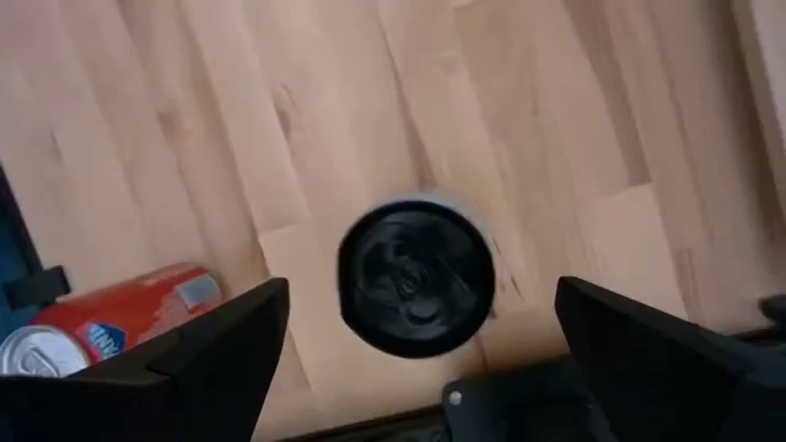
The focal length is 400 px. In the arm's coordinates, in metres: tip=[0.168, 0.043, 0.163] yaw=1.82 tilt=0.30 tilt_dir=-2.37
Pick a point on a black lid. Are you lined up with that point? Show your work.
Black lid: at (415, 268)
Where the gripper would land: (432, 272)
Error right in the image ≈ -0.006 m
Error up in the image ≈ 0.001 m
Image right, in the arm's axes = (cos(yaw), sin(yaw)) = (cos(1.82), sin(1.82)) = (-0.247, 0.969)
Image up, in the arm's axes = (-sin(yaw), cos(yaw)) = (-0.969, -0.247)
Move = error right × image right + error up × image up = -0.006 × (-0.247, 0.969) + 0.001 × (-0.969, -0.247) = (0.001, -0.006) m
Goal = tip + move = (0.168, 0.043) + (0.001, -0.006) = (0.169, 0.037) m
Length of the move = √(0.001² + (-0.006)²) = 0.006 m
Lined up (within 0.02 m)? 0.006 < 0.02, so yes
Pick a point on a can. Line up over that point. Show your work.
Can: at (120, 314)
Where the gripper would land: (432, 272)
Error right in the image ≈ -0.175 m
Error up in the image ≈ -0.043 m
Image right, in the arm's axes = (cos(yaw), sin(yaw)) = (cos(1.82), sin(1.82)) = (-0.247, 0.969)
Image up, in the arm's axes = (-sin(yaw), cos(yaw)) = (-0.969, -0.247)
Move = error right × image right + error up × image up = -0.175 × (-0.247, 0.969) + (-0.043) × (-0.969, -0.247) = (0.085, -0.159) m
Goal = tip + move = (0.168, 0.043) + (0.085, -0.159) = (0.253, -0.116) m
Length of the move = √(0.085² + (-0.159)²) = 0.180 m
Lined up before the move (within 0.02 m)? 0.180 ≥ 0.02, so no
